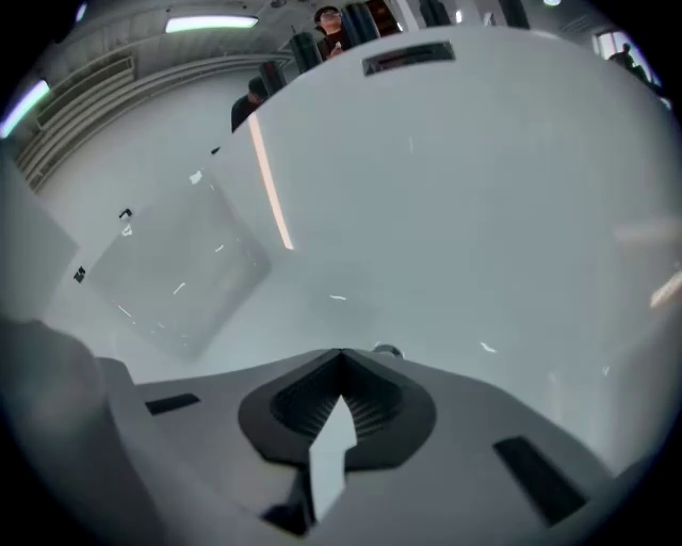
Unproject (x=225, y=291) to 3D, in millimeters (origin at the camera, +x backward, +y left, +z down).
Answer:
(-511, 426, 73)

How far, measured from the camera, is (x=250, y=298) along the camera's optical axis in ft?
1.73

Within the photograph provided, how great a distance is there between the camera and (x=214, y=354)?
0.46 m

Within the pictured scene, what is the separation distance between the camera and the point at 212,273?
48.8cm

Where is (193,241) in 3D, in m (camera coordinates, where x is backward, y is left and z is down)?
(-0.442, 0.520, -0.105)

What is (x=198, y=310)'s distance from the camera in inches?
18.16

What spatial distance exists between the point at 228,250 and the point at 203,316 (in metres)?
0.26

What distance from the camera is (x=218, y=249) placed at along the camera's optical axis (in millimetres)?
498

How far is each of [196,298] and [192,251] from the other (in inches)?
6.53

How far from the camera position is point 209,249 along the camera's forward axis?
1.566 feet

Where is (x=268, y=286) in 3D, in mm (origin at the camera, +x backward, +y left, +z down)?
(-535, 261, 52)

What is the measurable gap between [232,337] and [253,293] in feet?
0.56

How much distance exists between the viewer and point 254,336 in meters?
0.47

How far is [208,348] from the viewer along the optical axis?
46.7 cm

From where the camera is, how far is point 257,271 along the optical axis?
0.56m
